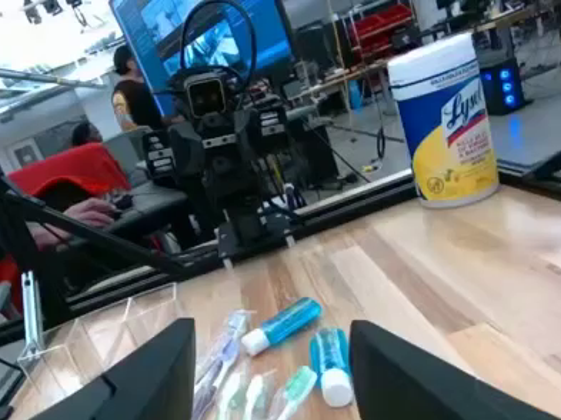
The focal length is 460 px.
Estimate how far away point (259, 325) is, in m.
0.540
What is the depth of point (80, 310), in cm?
79.3
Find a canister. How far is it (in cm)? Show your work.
Position in the image: (450, 122)
Endpoints: (426, 44), (467, 203)
Size in pixels = sqrt((467 - 426)**2 + (203 - 44)**2) = 164 px
Physical size ~ 21.7 cm
Distance from the camera = focal length * physical size / size in pixels = 460 * 21.7 / 164 = 60.9 cm
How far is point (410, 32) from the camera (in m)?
5.479
